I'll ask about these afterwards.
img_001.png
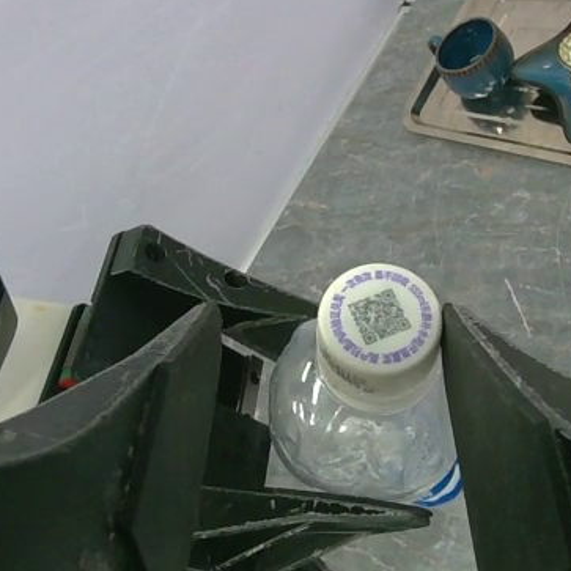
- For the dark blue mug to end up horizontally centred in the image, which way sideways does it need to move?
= left
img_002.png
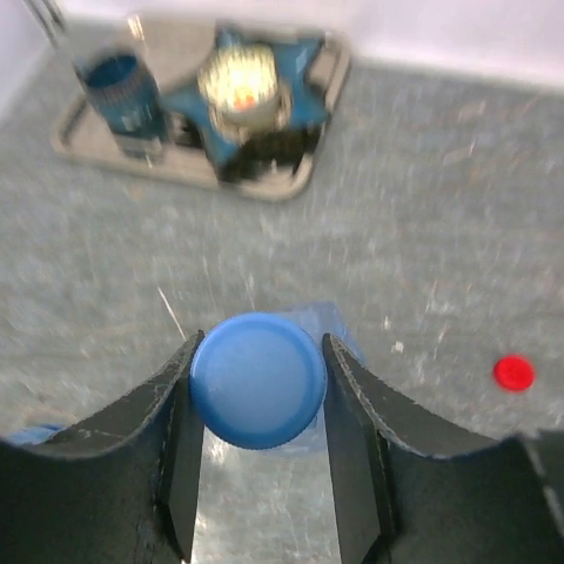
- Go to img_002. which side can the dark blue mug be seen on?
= left
